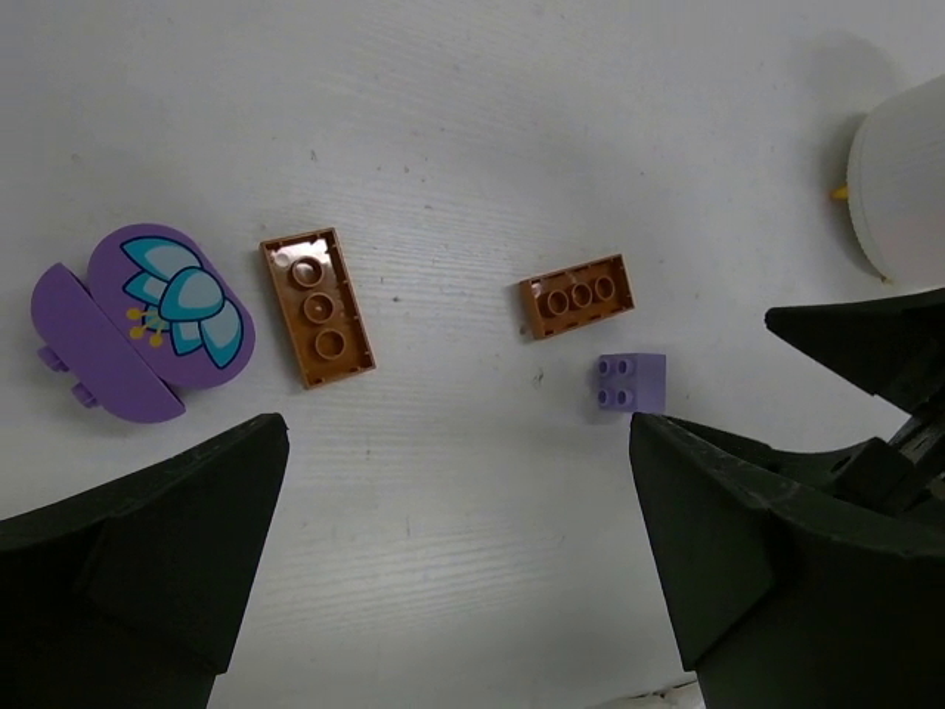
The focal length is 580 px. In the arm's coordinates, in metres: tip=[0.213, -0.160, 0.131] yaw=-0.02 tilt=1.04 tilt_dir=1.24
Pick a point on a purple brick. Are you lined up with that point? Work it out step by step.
Purple brick: pixel (631, 380)
Going straight down, the gripper lands at: (339, 418)
Offset right in the image ≈ 0.146 m
Offset up in the image ≈ 0.017 m
Image right, in the arm's axes = (cos(yaw), sin(yaw)) = (cos(-0.02), sin(-0.02)) = (1.000, -0.020)
Image up, in the arm's axes = (-sin(yaw), cos(yaw)) = (0.020, 1.000)
Move = offset right · image right + offset up · image up = 0.146 · (1.000, -0.020) + 0.017 · (0.020, 1.000) = (0.146, 0.014) m
Goal = tip + move = (0.213, -0.160) + (0.146, 0.014) = (0.359, -0.146) m
Distance to move = √(0.146² + 0.014²) = 0.147 m
Lined up (within 0.02 m)? 0.147 ≥ 0.02, so no
